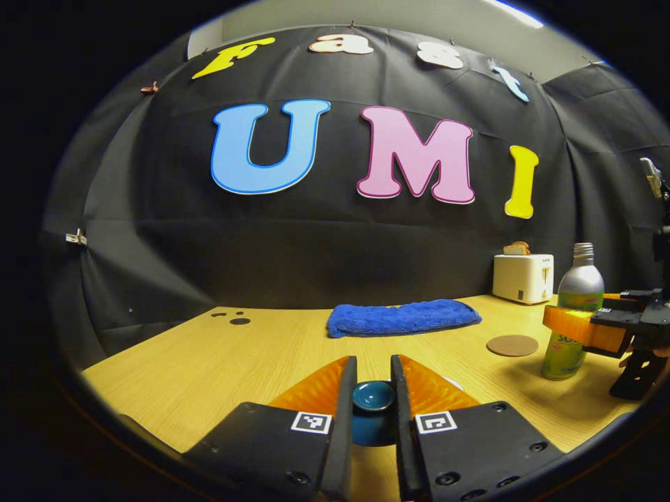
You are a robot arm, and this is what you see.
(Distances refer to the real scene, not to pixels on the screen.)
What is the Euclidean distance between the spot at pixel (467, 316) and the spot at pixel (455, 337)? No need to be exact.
It's about 77 millimetres.
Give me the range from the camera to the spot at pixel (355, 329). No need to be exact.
Somewhere near 432 millimetres.
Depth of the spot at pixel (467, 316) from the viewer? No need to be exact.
About 398 millimetres from the camera.
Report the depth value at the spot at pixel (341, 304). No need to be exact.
620 millimetres.
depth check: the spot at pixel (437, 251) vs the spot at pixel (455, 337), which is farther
Probably the spot at pixel (437, 251).
